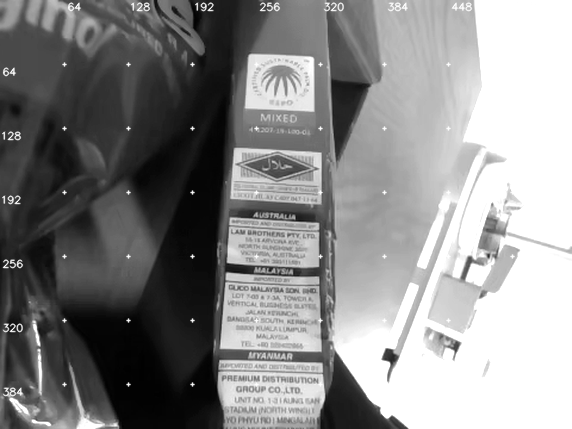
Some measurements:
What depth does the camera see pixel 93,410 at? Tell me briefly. It's about 0.082m away.
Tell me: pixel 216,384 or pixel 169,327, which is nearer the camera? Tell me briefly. Pixel 216,384 is the nearer one.
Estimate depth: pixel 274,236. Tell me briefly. Maybe 0.074m.
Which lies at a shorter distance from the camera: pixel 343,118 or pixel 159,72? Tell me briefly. Pretty sure it's pixel 159,72.
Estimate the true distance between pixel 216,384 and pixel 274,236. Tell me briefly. It's about 0.029m.
